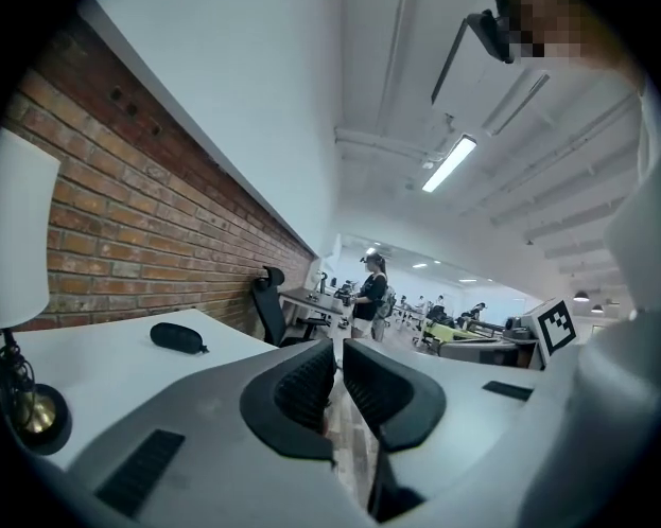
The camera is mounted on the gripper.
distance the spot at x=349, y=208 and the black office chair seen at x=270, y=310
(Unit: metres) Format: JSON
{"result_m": 2.929}
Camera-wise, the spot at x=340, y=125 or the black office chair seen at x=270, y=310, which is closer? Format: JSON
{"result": "black office chair seen at x=270, y=310"}
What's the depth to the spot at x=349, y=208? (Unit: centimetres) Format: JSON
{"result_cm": 345.9}
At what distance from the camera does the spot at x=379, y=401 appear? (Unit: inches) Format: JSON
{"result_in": 2.7}
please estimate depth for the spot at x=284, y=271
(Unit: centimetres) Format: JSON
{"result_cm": 193.7}
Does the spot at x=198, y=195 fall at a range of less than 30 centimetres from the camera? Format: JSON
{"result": false}
